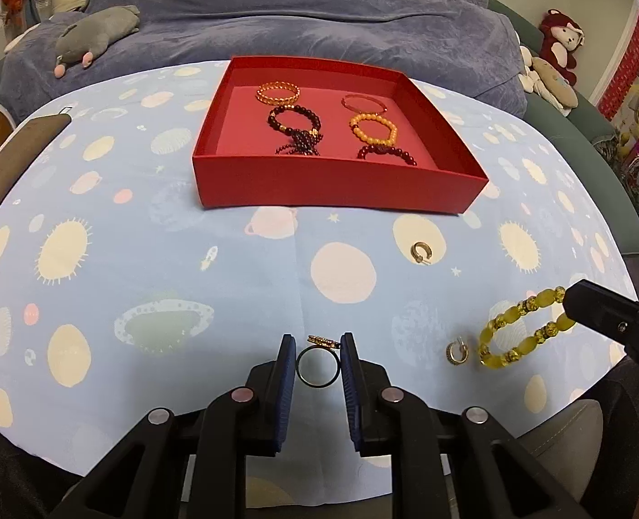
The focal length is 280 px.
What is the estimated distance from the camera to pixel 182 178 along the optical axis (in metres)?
0.221

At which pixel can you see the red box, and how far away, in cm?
(334, 181), 19.9 cm

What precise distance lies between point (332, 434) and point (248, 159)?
0.584 feet

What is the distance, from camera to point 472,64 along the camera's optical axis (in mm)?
830

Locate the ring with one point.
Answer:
(317, 369)

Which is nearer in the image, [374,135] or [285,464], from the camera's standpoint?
[285,464]

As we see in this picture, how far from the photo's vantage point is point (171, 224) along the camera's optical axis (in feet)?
0.641

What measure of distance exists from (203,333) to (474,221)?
26.5 cm

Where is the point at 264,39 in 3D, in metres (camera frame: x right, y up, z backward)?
(-0.169, 0.688, -0.660)

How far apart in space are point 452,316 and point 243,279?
15.5 cm

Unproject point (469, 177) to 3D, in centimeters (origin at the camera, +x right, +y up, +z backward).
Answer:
(12.7, 7.0, -20.5)

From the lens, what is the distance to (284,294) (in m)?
0.180

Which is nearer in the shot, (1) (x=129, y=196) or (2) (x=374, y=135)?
(1) (x=129, y=196)

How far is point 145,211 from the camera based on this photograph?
0.648 feet

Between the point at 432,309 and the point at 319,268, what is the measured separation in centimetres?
8.9

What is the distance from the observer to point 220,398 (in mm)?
74

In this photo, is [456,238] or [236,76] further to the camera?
[236,76]

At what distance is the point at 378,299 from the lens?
0.619ft

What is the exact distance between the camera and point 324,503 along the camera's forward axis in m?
0.114

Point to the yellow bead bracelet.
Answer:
(523, 326)
